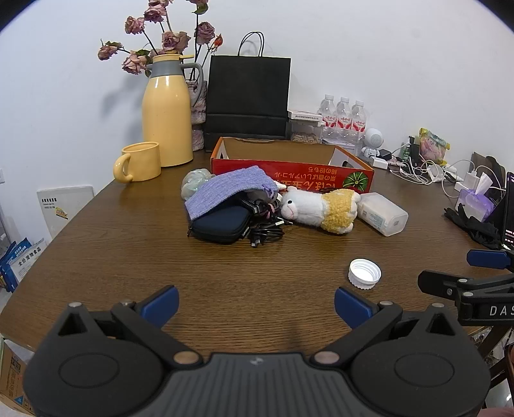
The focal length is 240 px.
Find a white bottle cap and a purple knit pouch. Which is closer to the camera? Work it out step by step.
White bottle cap: at (365, 273), depth ≈ 25.9 cm
Purple knit pouch: at (222, 196), depth ≈ 32.6 cm
Compare the depths: 25.9 < 32.6
Closer to the camera: white bottle cap
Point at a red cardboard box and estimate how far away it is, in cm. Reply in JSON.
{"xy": [289, 175], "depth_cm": 43.7}
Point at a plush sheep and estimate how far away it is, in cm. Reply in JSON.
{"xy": [321, 207], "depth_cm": 33.8}
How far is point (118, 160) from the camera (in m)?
0.437
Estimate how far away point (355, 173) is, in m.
0.441
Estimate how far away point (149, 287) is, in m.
0.242
